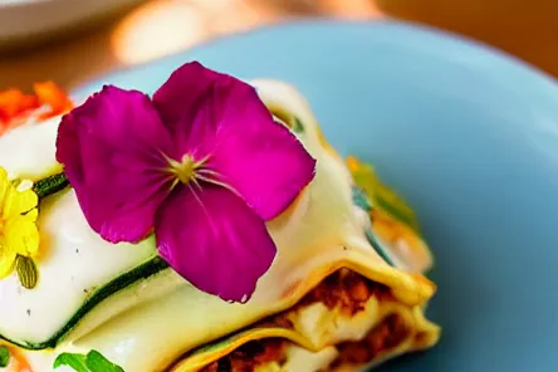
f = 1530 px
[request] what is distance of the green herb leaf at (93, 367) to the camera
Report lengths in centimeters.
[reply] 35.1 centimetres
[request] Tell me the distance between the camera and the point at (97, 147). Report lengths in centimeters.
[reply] 34.4 centimetres
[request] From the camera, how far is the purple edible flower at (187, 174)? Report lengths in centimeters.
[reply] 35.0 centimetres
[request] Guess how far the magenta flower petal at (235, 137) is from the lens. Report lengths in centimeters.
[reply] 35.2 centimetres
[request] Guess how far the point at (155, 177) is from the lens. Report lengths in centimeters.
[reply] 34.8 centimetres
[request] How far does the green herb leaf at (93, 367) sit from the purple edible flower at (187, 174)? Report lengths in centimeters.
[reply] 4.9 centimetres
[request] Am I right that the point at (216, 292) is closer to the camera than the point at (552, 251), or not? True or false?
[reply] true
